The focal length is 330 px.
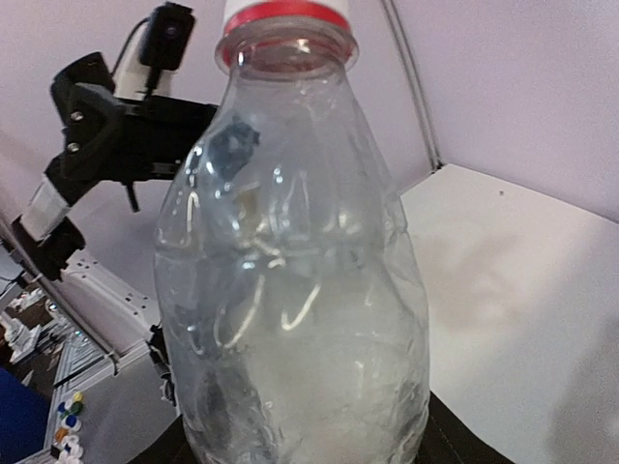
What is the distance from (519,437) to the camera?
0.284 meters

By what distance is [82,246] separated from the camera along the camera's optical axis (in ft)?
1.540

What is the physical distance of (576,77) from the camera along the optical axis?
0.395m

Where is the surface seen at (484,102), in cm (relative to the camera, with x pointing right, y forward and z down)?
(38.8, 63.2, -28.7)

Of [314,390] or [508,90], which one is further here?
[508,90]

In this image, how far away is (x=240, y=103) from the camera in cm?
6.5

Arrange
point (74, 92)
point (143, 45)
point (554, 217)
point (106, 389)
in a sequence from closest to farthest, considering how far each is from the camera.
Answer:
point (74, 92), point (143, 45), point (554, 217), point (106, 389)

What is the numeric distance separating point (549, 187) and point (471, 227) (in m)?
0.212

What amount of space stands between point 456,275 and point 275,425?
1.819 ft

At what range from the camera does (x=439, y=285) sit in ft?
1.758

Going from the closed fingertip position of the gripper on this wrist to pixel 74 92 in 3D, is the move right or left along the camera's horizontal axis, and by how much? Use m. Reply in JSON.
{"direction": "left", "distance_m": 0.159}

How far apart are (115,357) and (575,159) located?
3.696 ft

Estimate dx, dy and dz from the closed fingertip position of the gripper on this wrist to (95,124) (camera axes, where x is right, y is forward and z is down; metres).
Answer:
(-0.142, 0.083, -0.122)

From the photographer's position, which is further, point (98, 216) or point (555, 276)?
point (98, 216)

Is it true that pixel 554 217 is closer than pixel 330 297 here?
No

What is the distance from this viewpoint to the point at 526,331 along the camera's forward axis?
0.392 metres

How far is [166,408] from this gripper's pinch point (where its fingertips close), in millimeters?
592

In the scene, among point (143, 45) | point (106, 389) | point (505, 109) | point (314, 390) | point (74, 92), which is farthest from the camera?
point (106, 389)

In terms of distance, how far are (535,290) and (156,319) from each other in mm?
617

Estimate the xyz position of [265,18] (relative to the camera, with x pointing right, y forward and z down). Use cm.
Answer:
(-1.0, 6.4, -4.8)

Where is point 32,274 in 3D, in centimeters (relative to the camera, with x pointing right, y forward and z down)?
(-61.8, 54.6, 9.5)

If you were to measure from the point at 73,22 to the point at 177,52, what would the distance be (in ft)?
1.615

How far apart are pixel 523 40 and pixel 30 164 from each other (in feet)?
3.259

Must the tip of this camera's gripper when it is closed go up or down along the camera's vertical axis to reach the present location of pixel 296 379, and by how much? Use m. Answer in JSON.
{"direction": "up", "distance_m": 0.028}

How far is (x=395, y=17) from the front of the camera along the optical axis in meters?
0.693

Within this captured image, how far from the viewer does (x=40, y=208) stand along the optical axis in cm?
35.5

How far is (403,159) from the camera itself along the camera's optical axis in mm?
865
